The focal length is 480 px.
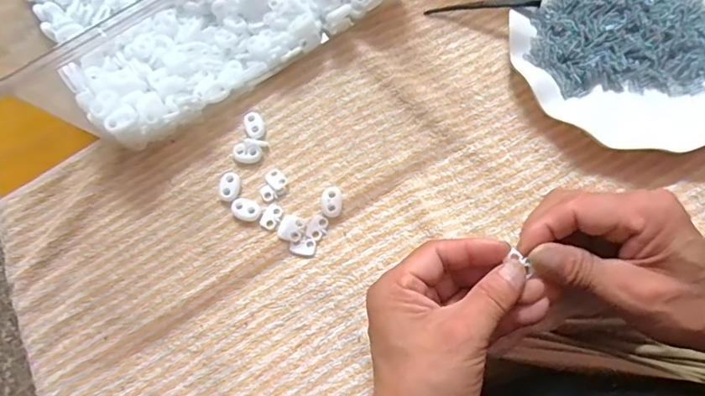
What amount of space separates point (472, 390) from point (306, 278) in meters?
0.141

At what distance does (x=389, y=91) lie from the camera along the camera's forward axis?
0.377 m

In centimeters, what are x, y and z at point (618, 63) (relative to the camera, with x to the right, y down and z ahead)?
(20.0, -10.1, 35.8)

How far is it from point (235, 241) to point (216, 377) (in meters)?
0.094

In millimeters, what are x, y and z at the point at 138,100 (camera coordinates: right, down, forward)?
(-158, -72, 354)

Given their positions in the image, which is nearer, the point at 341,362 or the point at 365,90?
the point at 341,362

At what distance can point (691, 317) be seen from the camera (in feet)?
0.805

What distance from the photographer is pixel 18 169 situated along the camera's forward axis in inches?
15.71

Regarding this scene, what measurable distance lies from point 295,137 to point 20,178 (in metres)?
0.236

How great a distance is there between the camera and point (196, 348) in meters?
0.328

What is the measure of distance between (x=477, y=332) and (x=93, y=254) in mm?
282

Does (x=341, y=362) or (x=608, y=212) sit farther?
(x=341, y=362)

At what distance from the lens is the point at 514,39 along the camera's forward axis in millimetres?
361

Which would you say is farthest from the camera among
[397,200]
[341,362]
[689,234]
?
[397,200]

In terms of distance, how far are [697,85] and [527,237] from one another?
19.8 centimetres

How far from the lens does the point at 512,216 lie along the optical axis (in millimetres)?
341

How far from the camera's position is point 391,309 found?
10.40 inches

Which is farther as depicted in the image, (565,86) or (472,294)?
(565,86)

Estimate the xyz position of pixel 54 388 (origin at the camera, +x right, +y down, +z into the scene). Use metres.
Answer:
(-0.204, 0.130, 0.327)

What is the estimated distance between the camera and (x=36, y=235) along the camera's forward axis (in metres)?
0.364

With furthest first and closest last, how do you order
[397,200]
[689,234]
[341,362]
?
[397,200] → [341,362] → [689,234]

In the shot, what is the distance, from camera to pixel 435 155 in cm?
35.9

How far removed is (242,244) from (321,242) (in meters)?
0.059
